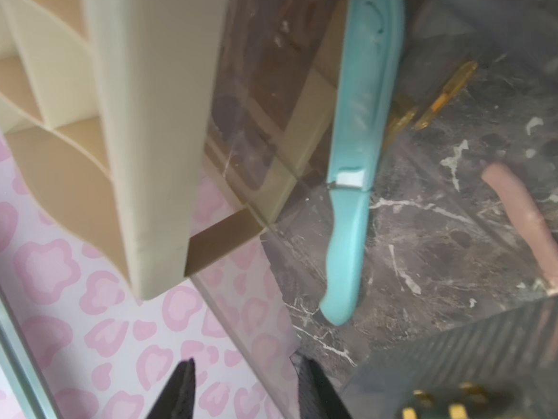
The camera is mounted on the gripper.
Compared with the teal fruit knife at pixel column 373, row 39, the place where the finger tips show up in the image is lower.
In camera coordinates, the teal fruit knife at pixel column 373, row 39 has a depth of 10.9 centimeters.
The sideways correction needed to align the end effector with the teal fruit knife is 4.3 centimeters to the right.
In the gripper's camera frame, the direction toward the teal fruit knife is up.
